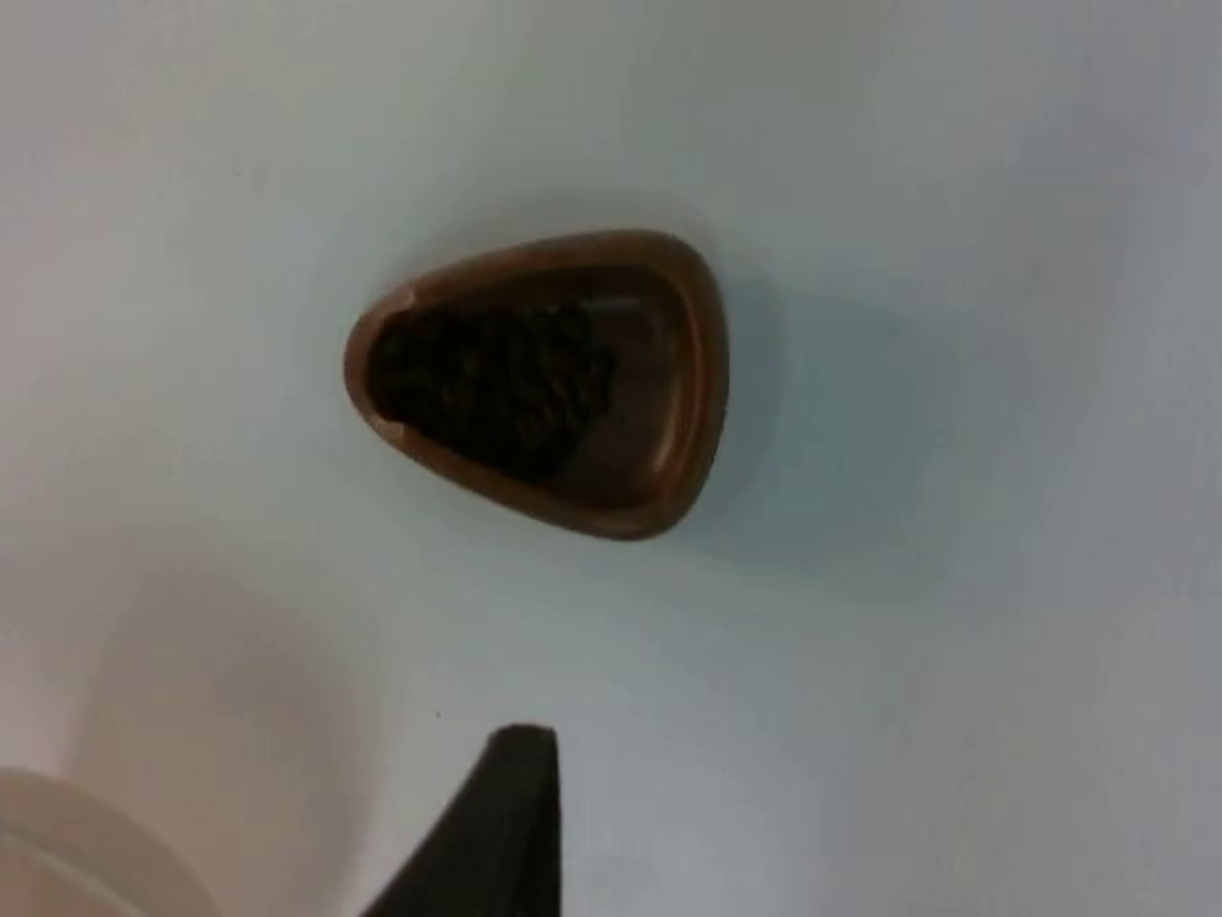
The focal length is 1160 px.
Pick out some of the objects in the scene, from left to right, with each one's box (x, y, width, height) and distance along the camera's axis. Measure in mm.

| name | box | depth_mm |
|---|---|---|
| brown wooden bowl | [344, 231, 383, 308] | 287 |
| dark coffee bean | [370, 327, 42, 42] | 291 |
| dark coffee bean | [384, 365, 53, 27] | 292 |
| dark coffee bean | [428, 309, 40, 35] | 292 |
| dark coffee bean | [428, 418, 26, 27] | 291 |
| dark coffee bean | [451, 380, 26, 36] | 292 |
| dark coffee bean | [481, 397, 33, 27] | 294 |
| dark coffee bean | [487, 309, 36, 35] | 294 |
| dark coffee bean | [504, 332, 25, 41] | 295 |
| dark coffee bean | [510, 376, 36, 29] | 295 |
| dark coffee bean | [521, 308, 33, 30] | 295 |
| dark coffee bean | [537, 401, 26, 35] | 296 |
| dark coffee bean | [550, 350, 30, 30] | 295 |
| dark coffee bean | [552, 304, 40, 42] | 295 |
| dark coffee bean | [561, 405, 27, 31] | 297 |
| dark coffee bean | [579, 384, 30, 34] | 297 |
| dark coffee bean | [588, 346, 29, 32] | 296 |

